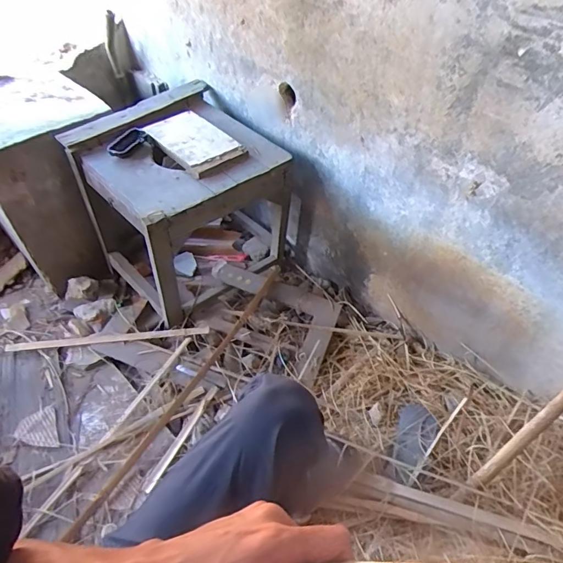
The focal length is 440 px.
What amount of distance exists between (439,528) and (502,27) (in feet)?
2.948

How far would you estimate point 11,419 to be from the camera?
3.478 feet

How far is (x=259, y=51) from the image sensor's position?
1110mm

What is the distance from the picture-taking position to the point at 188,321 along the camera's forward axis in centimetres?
122.7

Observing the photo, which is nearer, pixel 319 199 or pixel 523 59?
pixel 523 59

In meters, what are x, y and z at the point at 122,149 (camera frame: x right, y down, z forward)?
(-0.395, -0.328, 1.086)

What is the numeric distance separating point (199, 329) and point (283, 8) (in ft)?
2.658

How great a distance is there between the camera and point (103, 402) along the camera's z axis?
1.096m

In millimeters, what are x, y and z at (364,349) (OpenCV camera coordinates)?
(229, 190, 1208)

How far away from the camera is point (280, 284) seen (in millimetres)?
1385

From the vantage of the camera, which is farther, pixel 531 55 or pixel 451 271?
pixel 451 271

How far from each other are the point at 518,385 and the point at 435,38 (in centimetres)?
78.7

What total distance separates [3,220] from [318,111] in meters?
0.936

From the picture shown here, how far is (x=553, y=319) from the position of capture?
2.911 feet

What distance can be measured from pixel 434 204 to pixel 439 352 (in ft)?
1.425

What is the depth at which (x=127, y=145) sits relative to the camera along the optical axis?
1.088 m

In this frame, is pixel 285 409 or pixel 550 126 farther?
pixel 550 126

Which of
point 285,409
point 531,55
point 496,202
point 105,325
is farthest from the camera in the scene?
point 105,325

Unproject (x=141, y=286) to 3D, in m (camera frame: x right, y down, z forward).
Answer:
(-0.429, 0.014, 1.335)

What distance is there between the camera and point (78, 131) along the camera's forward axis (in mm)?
1098

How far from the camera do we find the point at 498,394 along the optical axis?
41.77 inches

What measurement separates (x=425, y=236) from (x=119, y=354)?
83.7cm

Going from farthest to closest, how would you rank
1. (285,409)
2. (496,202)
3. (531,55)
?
1. (496,202)
2. (531,55)
3. (285,409)
